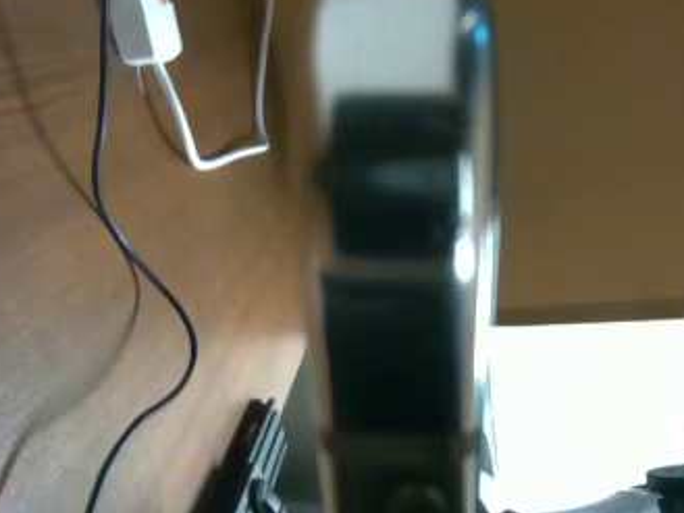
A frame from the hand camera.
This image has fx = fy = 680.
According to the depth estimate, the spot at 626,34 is 775 millimeters from the camera.
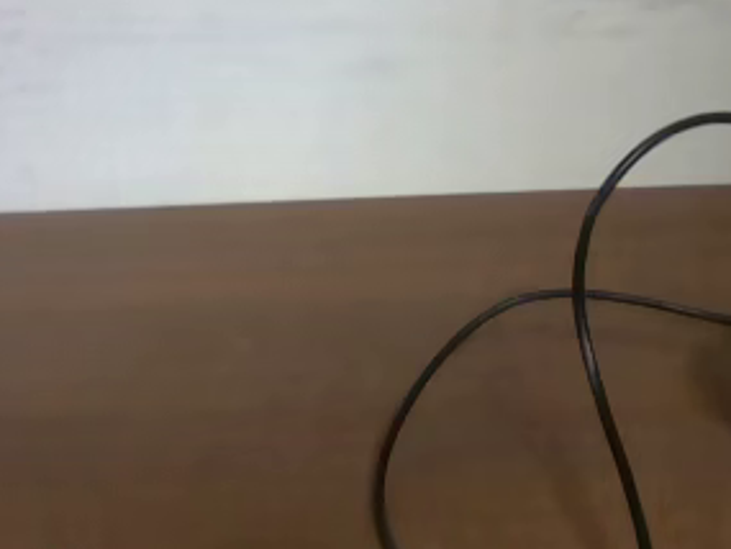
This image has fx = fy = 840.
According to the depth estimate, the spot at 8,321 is 534 millimeters from the camera.
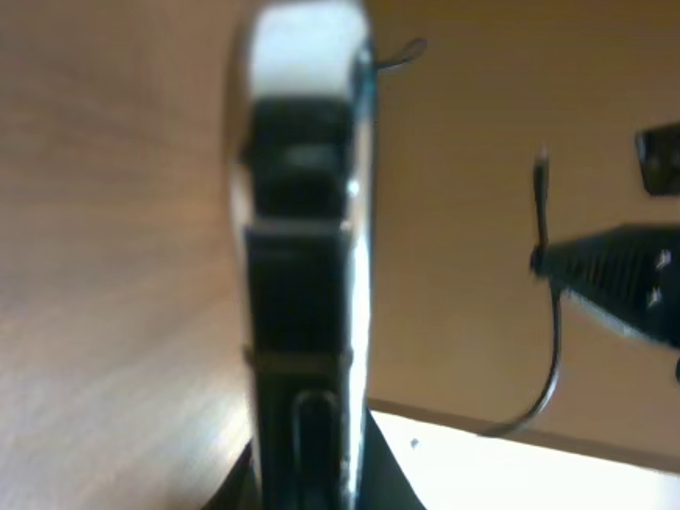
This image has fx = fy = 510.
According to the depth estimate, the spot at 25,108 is 200 millimeters from the camera.
